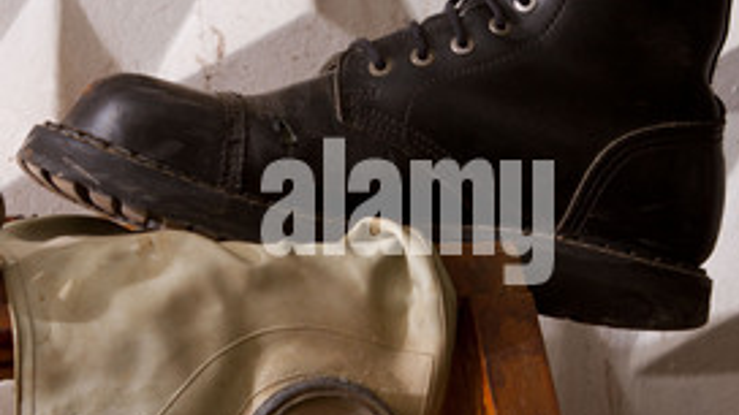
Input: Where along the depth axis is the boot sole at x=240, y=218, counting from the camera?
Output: approximately 90.6 centimetres
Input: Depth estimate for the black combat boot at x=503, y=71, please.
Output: approximately 95.6 centimetres
